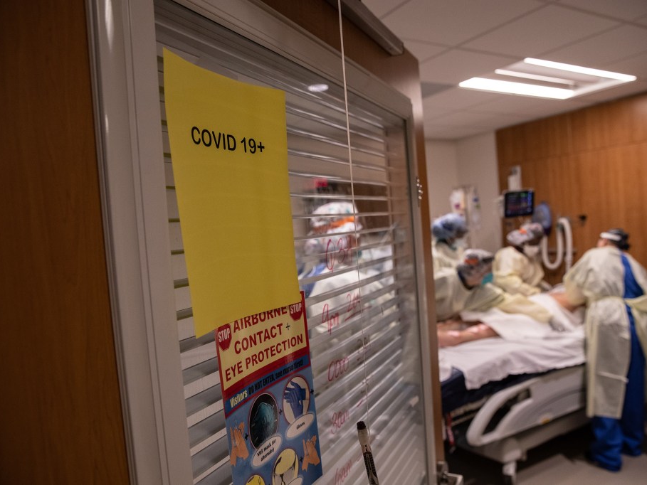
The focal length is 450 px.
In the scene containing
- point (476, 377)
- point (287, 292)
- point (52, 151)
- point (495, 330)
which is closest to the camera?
point (52, 151)

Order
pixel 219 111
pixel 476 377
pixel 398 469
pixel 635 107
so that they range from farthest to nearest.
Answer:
pixel 635 107
pixel 476 377
pixel 398 469
pixel 219 111

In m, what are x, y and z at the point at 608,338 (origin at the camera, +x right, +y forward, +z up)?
(1.96, 3.03, -0.66)

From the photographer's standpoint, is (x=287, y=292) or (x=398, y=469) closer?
(x=287, y=292)

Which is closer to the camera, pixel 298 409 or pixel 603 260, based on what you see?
pixel 298 409

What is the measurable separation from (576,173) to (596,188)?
0.25 meters

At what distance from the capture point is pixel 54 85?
1.62 feet

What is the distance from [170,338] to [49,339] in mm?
129

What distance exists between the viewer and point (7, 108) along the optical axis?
516 mm

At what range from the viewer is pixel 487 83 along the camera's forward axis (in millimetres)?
3479

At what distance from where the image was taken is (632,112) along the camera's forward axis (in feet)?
13.1

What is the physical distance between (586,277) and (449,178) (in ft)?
8.63

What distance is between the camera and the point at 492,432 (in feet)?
8.89

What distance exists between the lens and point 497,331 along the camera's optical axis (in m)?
3.09

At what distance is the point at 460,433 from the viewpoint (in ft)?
8.93

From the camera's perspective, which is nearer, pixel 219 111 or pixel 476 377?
pixel 219 111

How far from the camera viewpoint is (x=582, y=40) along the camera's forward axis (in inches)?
105

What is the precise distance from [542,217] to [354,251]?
4.34 metres

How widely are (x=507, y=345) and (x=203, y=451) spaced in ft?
8.74

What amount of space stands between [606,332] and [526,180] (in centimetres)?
237

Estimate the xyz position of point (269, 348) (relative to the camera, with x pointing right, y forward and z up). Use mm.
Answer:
(-86, 713, -168)

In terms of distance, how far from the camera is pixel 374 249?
1.21 metres

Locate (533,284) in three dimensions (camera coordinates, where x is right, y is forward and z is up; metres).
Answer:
(2.12, 4.47, -0.42)
